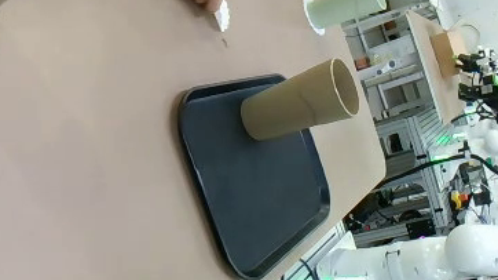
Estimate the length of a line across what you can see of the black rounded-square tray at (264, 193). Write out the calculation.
Physical size: about 26.5 cm
Opposite edges: (225, 83), (287, 253)
Apparent size = sqrt((287 - 225)^2 + (253 - 83)^2) = 181 px
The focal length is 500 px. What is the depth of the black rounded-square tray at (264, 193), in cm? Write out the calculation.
Distance = focal length * physical size / apparent size = 500 * 26.5 / 181 = 73.2 cm
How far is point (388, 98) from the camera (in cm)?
297.6
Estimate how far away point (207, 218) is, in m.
0.612
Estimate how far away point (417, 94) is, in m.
2.930
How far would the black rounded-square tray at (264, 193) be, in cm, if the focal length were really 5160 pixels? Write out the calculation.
Distance = focal length * physical size / apparent size = 5160 * 26.5 / 181 = 755.5 cm
